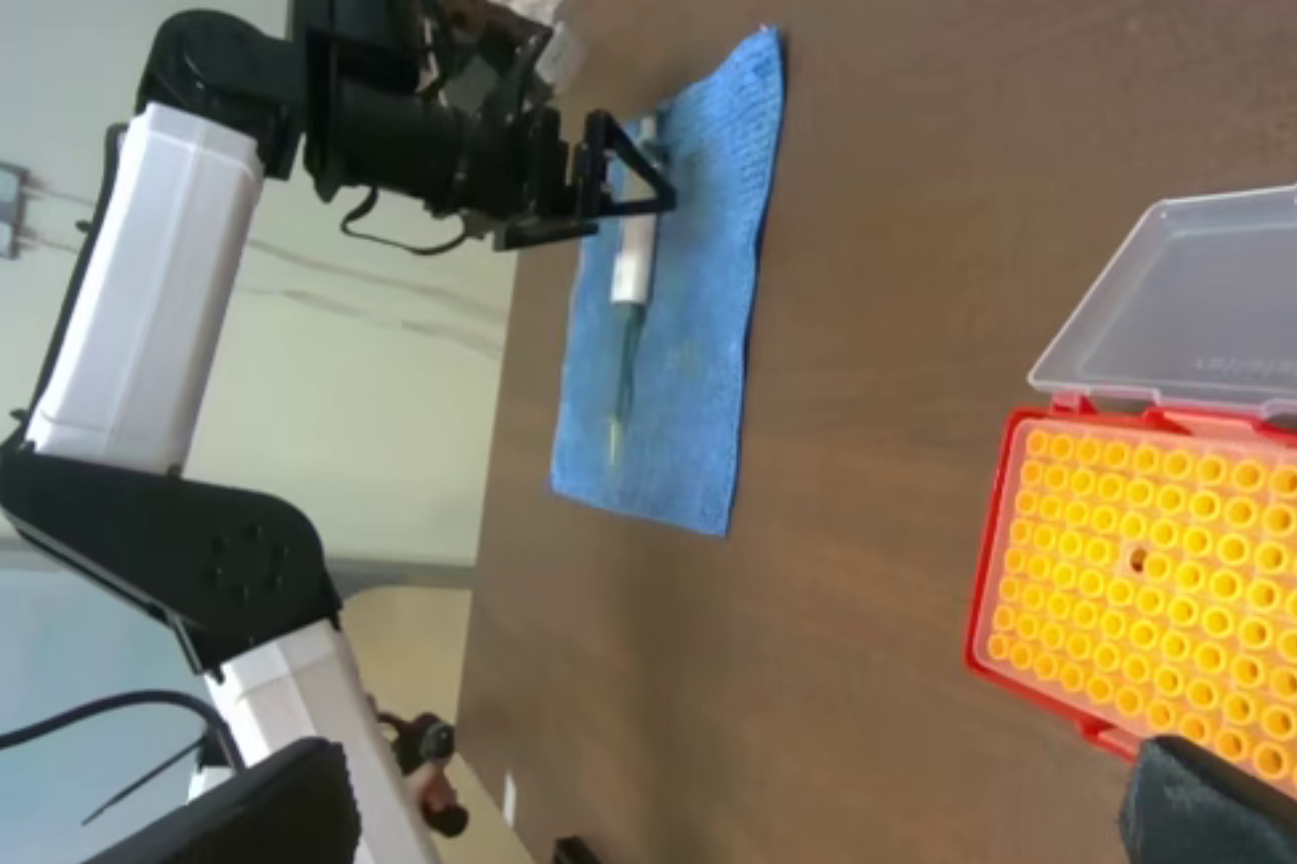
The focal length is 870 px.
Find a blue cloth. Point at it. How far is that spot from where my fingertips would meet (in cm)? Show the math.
Where the fingertips would meet: at (738, 749), depth: about 9.9 cm
Blue cloth: at (668, 477), depth: about 58.5 cm
Ahead = object depth - fingertip depth = 58.5 - 9.9 = 48.6 cm
Right of the fingertips: about -4.6 cm
Down from the fingertips: about -3.4 cm
Straight-line distance = sqrt(ahead^2 + right^2 + down^2) = sqrt(48.6^2 + (-4.6)^2 + (-3.4)^2) = 48.9 cm
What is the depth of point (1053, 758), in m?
0.312
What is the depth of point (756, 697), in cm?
47.7
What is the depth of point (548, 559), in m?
0.764
